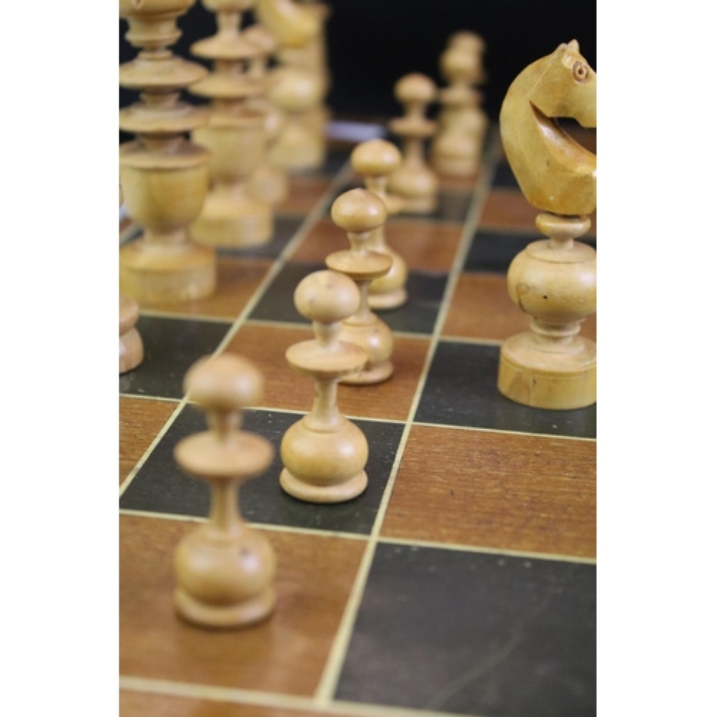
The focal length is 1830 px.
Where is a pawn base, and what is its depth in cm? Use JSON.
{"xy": [225, 611], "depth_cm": 30.9}
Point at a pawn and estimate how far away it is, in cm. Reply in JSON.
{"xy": [224, 541], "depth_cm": 30.7}
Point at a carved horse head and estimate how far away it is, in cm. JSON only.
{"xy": [545, 136], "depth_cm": 36.7}
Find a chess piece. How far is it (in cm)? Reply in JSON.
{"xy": [564, 221], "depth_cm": 37.5}
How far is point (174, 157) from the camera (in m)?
0.42
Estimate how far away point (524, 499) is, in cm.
34.7
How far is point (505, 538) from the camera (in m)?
0.34
